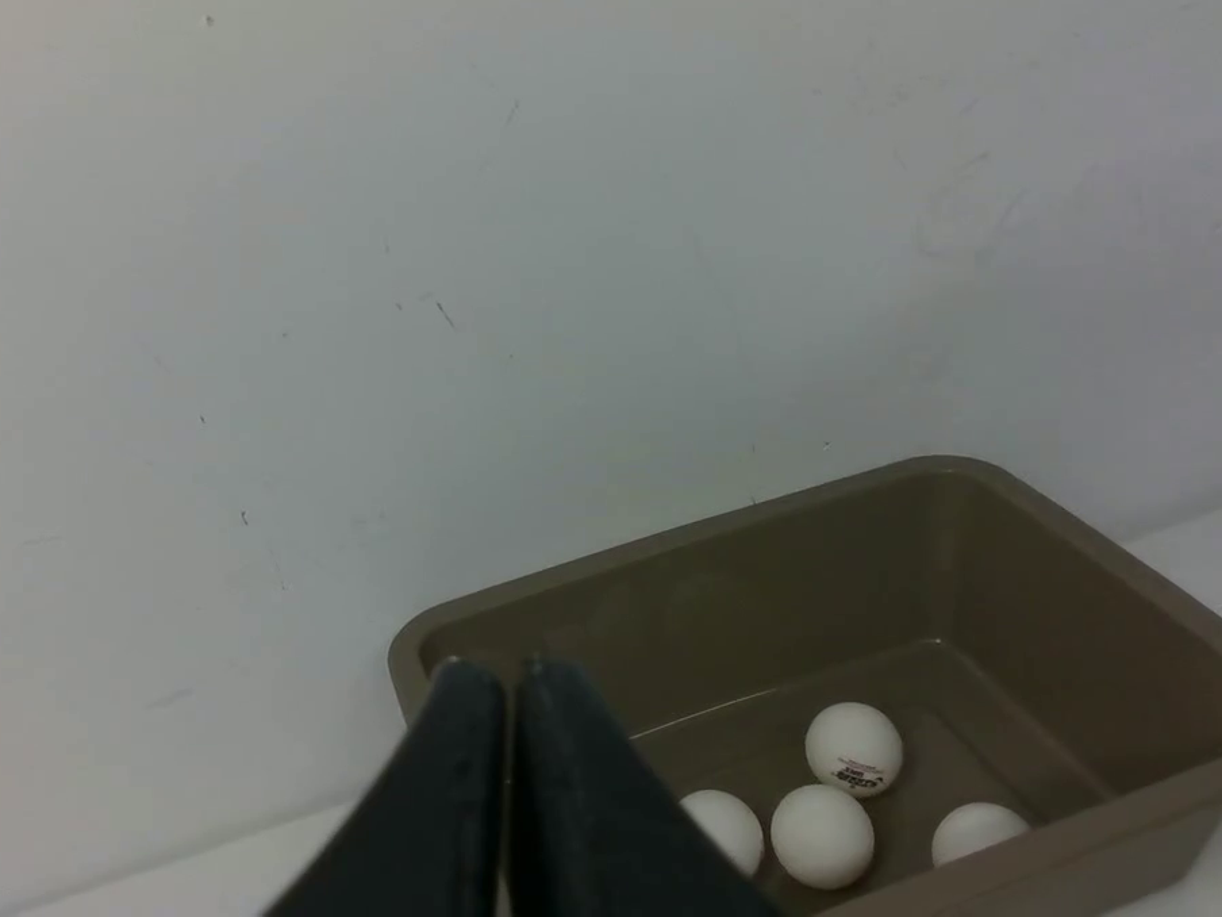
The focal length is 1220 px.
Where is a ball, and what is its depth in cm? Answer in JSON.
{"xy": [822, 831], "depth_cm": 47.1}
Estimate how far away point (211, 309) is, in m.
0.47
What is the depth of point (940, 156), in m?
0.53
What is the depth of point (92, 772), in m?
0.54
